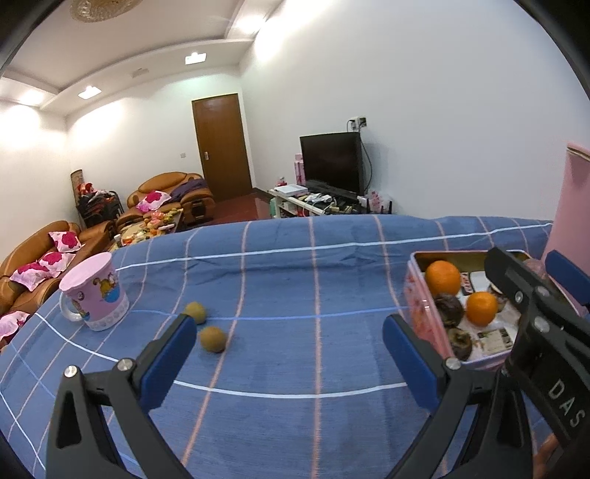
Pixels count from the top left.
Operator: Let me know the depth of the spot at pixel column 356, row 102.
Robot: 1.34 m.
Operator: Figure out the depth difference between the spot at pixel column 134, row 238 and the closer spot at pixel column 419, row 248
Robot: 1.32 m.
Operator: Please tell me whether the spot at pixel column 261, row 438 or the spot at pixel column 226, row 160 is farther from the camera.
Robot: The spot at pixel column 226, row 160.
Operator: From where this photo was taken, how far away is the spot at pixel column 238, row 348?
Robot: 0.20 m.
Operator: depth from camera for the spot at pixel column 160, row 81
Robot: 2.78 m.
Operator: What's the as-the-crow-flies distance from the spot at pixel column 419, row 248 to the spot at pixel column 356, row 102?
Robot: 1.58 m.
